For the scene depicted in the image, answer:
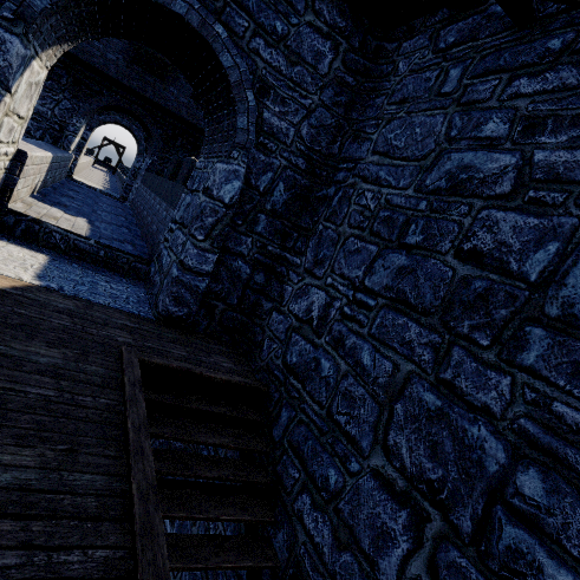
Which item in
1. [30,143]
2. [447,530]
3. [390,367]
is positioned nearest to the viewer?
[447,530]

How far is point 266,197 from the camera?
243 inches

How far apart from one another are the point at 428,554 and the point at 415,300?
2.14 meters

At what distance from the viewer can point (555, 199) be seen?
3.14 meters

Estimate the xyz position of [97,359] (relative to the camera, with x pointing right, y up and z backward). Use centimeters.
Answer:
(-208, -74, -405)

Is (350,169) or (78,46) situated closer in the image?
(350,169)

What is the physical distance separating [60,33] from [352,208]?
16.2 ft

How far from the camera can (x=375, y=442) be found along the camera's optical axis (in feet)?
12.6

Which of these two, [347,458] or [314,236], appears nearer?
[347,458]

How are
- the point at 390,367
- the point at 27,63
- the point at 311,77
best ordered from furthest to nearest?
the point at 311,77, the point at 27,63, the point at 390,367

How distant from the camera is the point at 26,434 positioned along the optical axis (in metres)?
2.68

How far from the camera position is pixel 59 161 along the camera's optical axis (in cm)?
1069

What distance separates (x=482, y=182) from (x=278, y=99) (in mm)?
3464

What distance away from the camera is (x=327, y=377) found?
468 cm

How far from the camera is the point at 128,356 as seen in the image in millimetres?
4297

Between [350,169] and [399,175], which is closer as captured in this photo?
[399,175]

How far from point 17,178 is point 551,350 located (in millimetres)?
7779

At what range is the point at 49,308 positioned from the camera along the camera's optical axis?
461cm

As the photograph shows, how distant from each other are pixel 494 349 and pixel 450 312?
1.75 feet

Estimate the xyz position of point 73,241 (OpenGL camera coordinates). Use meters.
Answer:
(-4.08, 0.93, -6.94)

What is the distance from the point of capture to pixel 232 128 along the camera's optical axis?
18.6ft

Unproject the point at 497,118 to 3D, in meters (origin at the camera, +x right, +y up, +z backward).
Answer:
(2.13, 1.77, -3.85)

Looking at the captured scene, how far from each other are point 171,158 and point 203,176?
11.1 m
